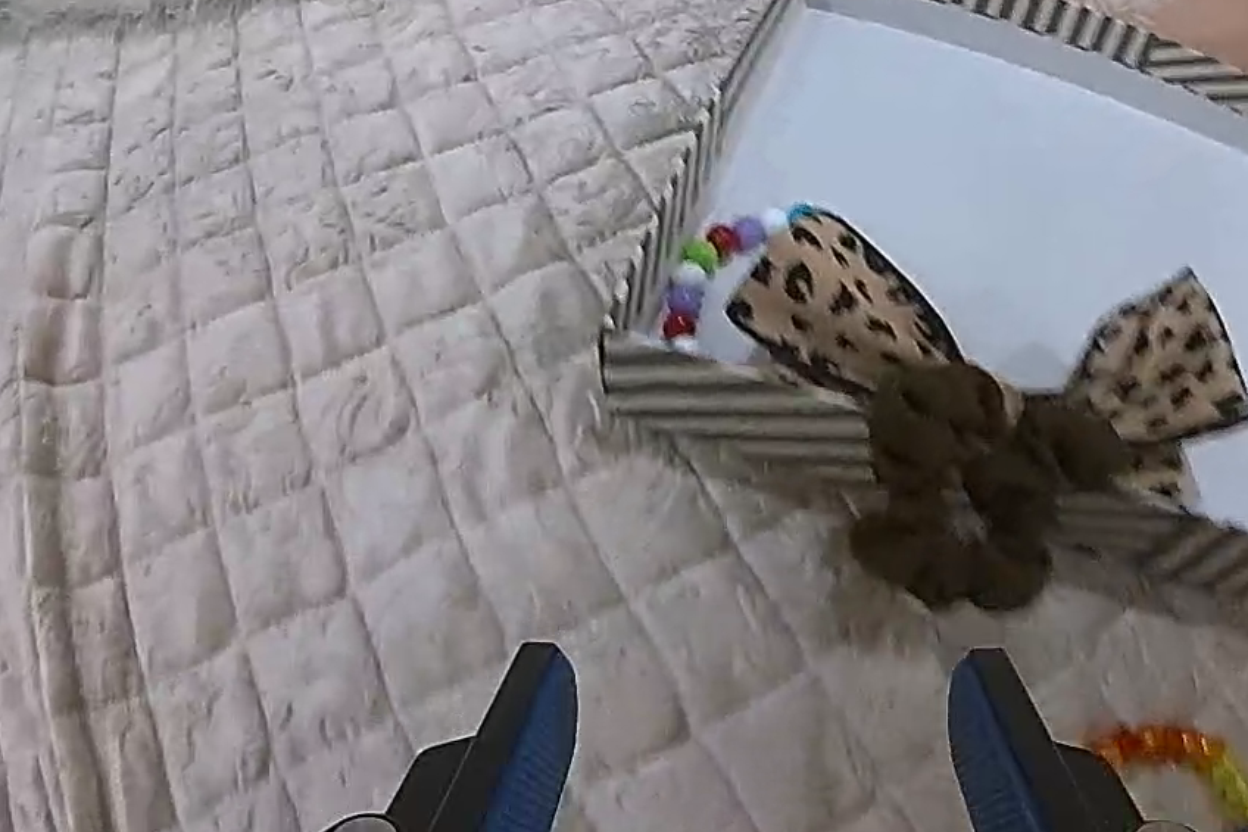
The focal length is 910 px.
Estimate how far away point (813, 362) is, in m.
0.229
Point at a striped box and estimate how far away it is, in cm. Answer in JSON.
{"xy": [807, 432], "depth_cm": 21.8}
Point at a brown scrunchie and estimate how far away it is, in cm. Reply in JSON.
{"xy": [945, 426], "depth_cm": 18.8}
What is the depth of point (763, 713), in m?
0.202
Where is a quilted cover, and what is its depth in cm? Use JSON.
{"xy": [136, 452], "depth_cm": 21.5}
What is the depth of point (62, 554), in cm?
19.3
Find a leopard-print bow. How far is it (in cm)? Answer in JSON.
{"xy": [1157, 379], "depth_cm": 23.0}
